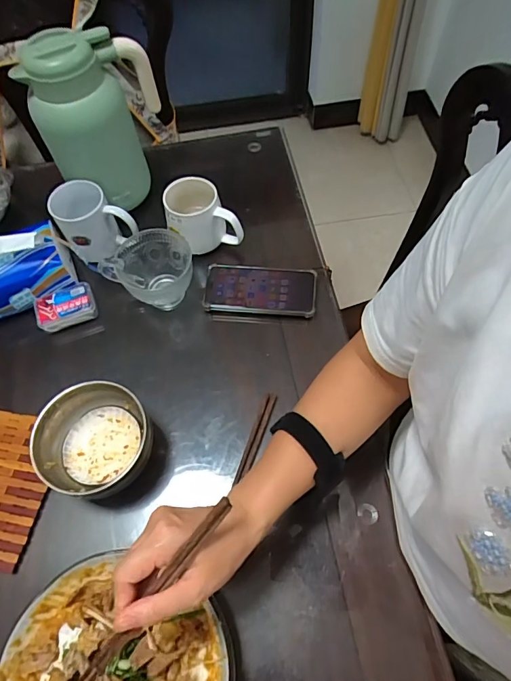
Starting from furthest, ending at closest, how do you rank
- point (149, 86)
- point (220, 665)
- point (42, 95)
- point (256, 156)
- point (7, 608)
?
point (256, 156), point (149, 86), point (42, 95), point (7, 608), point (220, 665)

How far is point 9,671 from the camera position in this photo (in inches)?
17.01

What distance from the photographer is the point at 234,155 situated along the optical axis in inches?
33.31

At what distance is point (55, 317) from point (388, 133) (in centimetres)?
178.1

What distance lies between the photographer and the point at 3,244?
2.016 feet

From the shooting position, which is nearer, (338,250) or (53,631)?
(53,631)

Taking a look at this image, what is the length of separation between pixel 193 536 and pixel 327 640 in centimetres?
25.3

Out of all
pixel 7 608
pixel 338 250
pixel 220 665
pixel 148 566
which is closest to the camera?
pixel 148 566

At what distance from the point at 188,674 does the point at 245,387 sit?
1.053ft

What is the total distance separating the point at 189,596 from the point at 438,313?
27.9 centimetres

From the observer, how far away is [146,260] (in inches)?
27.07

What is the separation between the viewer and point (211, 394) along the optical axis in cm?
60.3

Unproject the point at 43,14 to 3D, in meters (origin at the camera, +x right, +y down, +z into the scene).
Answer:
(-0.422, -0.650, 0.884)

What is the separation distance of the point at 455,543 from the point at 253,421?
32.3 cm

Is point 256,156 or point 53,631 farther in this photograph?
point 256,156

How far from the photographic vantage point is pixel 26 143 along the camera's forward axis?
3.624 feet

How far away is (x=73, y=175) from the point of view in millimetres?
738

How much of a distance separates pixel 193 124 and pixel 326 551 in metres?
2.066

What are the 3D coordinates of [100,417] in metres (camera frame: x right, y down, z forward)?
(-0.194, 0.096, 0.555)

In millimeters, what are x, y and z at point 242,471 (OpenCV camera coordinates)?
(-16, 165, 558)

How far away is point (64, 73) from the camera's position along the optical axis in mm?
594

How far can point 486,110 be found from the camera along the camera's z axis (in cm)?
66.7

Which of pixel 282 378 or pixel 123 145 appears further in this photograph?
pixel 123 145
